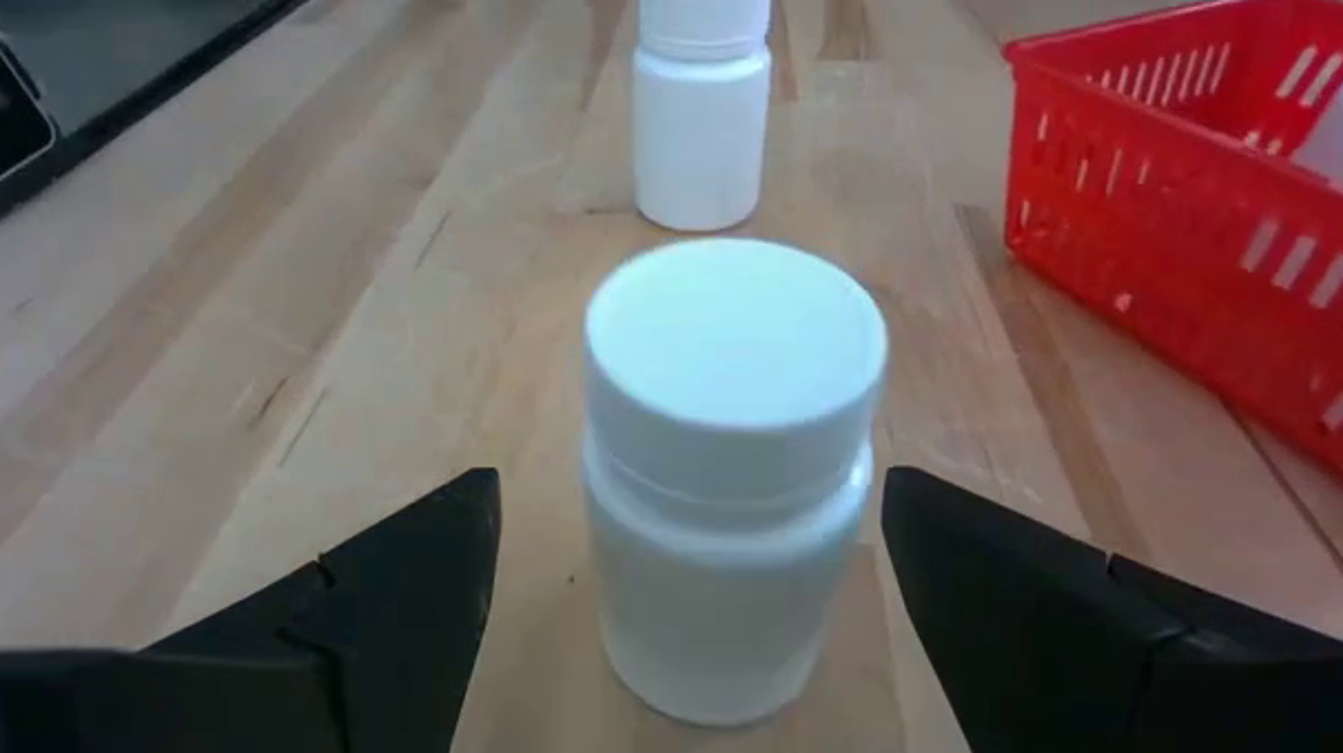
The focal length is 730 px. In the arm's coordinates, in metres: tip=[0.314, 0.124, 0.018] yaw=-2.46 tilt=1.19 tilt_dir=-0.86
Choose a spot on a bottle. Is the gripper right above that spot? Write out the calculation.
Bottle: at (736, 328)
Going straight down, the gripper lands at: (710, 506)
Error right in the picture ≈ 0.002 m
Error up in the picture ≈ -0.002 m
Picture right, in the arm's axes = (cos(yaw), sin(yaw)) = (cos(-2.46), sin(-2.46)) = (-0.777, -0.630)
Picture up, in the arm's axes = (-sin(yaw), cos(yaw)) = (0.630, -0.777)
Move = error right × picture right + error up × picture up = 0.002 × (-0.777, -0.630) + (-0.002) × (0.630, -0.777) = (-0.003, 0.000) m
New position = tip + move = (0.314, 0.124) + (-0.003, 0.000) = (0.311, 0.124) m
Distance to move = √((-0.003)² + 0.000²) = 0.003 m
Lined up (within 0.02 m)? 0.003 < 0.02, so yes
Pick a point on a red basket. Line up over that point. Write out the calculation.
Red basket: at (1188, 233)
Going straight down, the gripper lands at: (710, 506)
Error right in the picture ≈ 0.110 m
Error up in the picture ≈ 0.070 m
Picture right, in the arm's axes = (cos(yaw), sin(yaw)) = (cos(-2.46), sin(-2.46)) = (-0.777, -0.630)
Picture up, in the arm's axes = (-sin(yaw), cos(yaw)) = (0.630, -0.777)
Move = error right × picture right + error up × picture up = 0.110 × (-0.777, -0.630) + 0.070 × (0.630, -0.777) = (-0.041, -0.124) m
New position = tip + move = (0.314, 0.124) + (-0.041, -0.124) = (0.273, 0.000) m
Distance to move = √((-0.041)² + (-0.124)²) = 0.131 m
Lined up to begin with (within 0.02 m)? 0.131 ≥ 0.02, so no
